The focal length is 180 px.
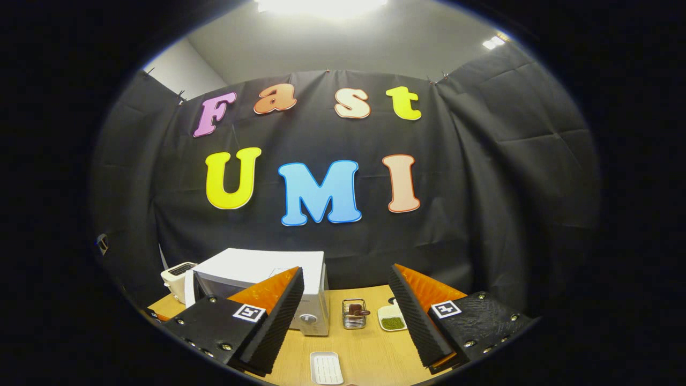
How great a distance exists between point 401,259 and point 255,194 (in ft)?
2.452

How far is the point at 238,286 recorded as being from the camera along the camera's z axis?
0.324m

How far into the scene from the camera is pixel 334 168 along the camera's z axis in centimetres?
73.7

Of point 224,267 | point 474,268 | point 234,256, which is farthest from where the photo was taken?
point 474,268

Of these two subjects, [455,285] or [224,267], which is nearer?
[224,267]

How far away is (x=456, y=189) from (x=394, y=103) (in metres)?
0.604

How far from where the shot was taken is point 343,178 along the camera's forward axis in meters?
0.741

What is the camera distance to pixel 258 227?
0.675 m

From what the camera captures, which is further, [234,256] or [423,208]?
[423,208]

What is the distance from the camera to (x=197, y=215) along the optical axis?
0.621 m

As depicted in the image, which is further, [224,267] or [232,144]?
[232,144]

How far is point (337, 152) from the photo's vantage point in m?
0.740

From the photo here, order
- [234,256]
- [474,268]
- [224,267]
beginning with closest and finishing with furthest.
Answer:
1. [224,267]
2. [234,256]
3. [474,268]

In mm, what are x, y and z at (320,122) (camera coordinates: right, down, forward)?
(-110, -392, 730)

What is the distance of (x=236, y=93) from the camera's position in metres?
0.651

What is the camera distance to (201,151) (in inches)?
24.56

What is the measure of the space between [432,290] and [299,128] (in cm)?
79.9

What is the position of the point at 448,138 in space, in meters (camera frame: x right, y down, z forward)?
(0.551, -0.348, 0.742)

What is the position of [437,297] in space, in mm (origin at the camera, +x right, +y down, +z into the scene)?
(60, 73, 80)

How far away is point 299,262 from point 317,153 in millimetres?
510

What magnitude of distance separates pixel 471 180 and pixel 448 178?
0.435ft

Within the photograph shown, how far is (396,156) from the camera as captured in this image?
769 mm

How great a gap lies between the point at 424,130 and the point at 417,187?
1.192 feet
